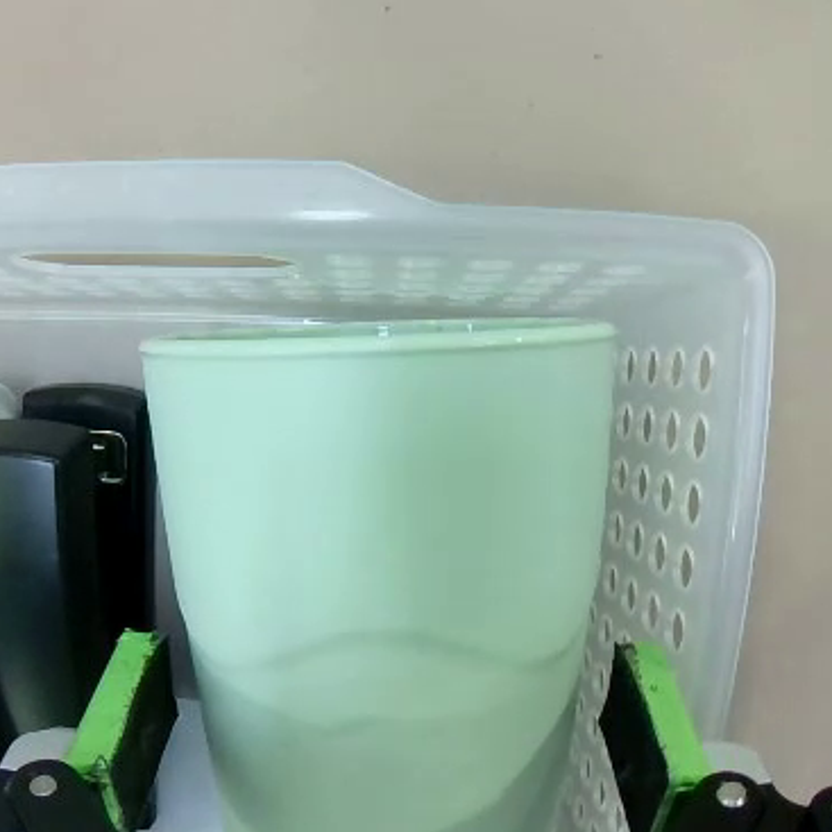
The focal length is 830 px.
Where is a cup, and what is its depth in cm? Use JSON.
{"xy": [381, 490], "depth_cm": 9.6}
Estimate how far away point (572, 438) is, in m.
0.102
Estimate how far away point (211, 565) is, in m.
0.106
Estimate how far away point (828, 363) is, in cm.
17.4
